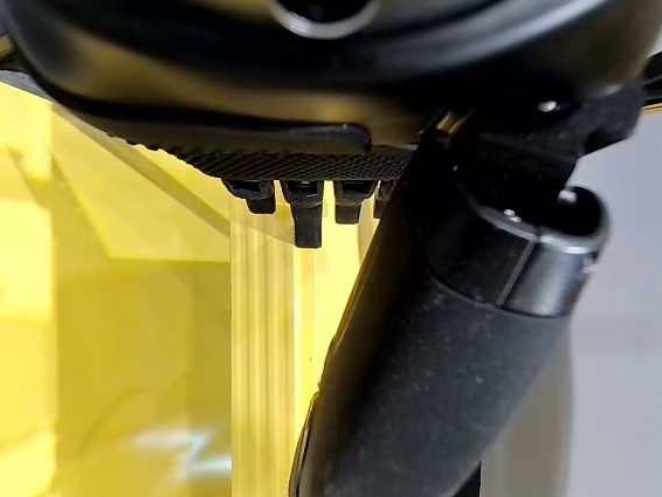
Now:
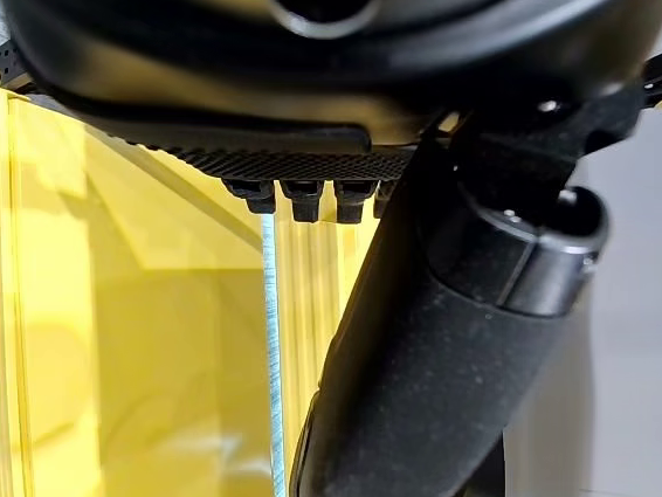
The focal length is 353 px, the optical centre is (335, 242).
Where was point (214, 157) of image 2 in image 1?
on the gripper
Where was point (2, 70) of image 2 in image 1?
out of view
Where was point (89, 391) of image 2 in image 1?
[46, 388]
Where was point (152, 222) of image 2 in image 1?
[123, 213]
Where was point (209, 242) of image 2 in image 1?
[185, 236]
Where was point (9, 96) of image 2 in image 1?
out of view
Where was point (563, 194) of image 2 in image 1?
on the gripper
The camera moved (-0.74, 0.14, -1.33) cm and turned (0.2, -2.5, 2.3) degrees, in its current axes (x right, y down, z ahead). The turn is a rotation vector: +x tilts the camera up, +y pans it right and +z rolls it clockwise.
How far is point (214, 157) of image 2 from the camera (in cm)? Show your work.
Same point in image 1: it moves with the camera, so can't triangulate
Depth: about 8.1 cm
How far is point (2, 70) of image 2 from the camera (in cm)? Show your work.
Same point in image 1: out of view, so can't triangulate
Depth: about 37.4 cm
